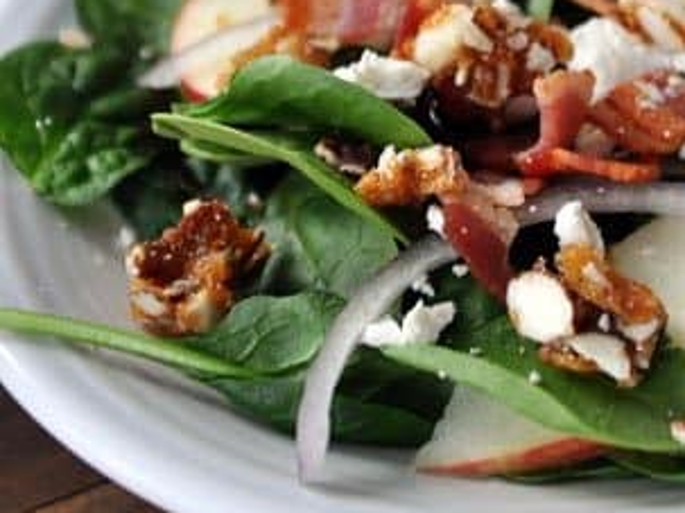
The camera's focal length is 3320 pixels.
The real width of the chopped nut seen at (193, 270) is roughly 2 centimeters.
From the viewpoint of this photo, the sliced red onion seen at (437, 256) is 46 centimeters away.
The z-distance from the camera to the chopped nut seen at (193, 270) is 47 centimeters.
